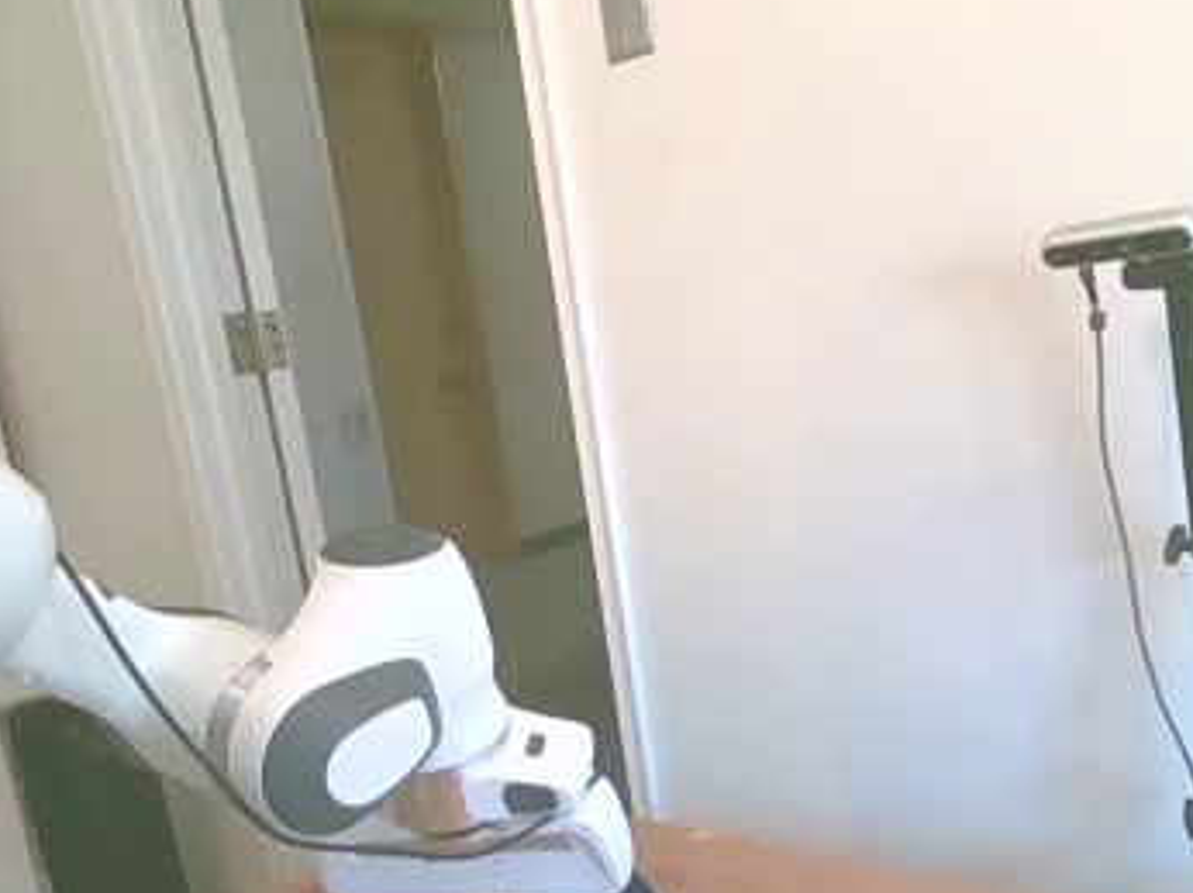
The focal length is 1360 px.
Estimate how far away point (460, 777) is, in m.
0.78
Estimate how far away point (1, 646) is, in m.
0.55
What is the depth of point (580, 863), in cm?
83.4
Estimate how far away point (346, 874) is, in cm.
85.9
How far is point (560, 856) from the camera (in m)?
0.83
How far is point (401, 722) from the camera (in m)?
0.71
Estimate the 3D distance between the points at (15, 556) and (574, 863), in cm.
39.8
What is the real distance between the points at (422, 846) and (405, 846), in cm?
1.1
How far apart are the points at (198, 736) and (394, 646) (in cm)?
10.9
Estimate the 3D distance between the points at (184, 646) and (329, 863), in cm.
19.0
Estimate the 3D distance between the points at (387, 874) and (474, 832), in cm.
7.8
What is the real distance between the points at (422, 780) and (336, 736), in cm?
10.6
